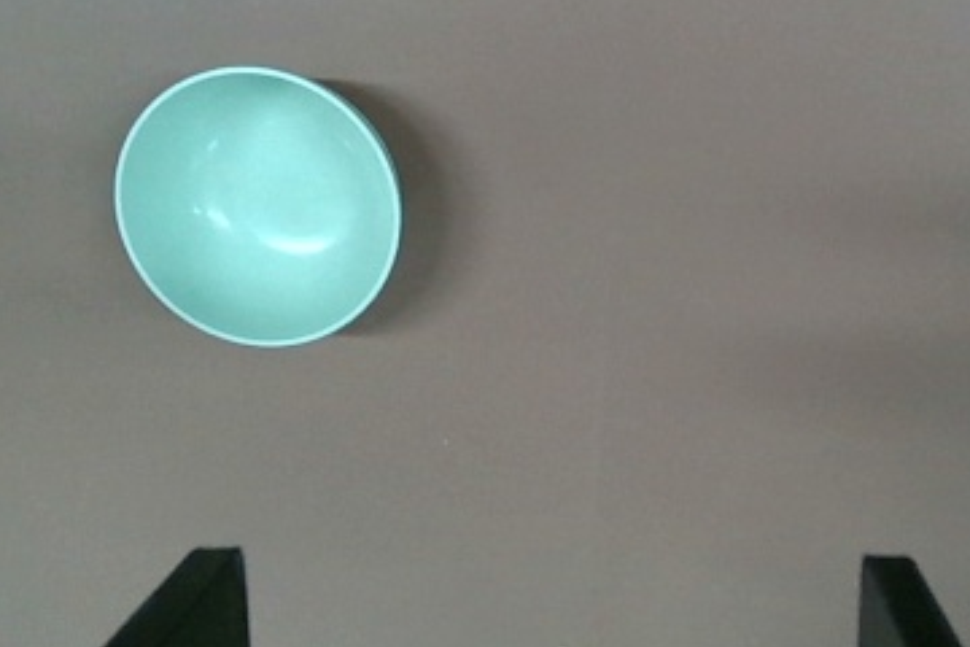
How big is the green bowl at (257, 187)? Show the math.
Real span ~ 13.1 cm
Edge pixels: (117, 207), (400, 207)
Span in the image = 400 - 117 = 283 px
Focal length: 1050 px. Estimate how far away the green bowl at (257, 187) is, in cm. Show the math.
Distance = focal length * real span / span in the image = 1050 * 13.1 / 283 = 48.6 cm
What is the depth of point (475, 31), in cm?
51.7
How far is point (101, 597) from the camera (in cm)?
60.4
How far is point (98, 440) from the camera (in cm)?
58.0
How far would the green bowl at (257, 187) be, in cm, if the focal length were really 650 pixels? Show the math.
Distance = focal length * real span / span in the image = 650 * 13.1 / 283 = 30.1 cm
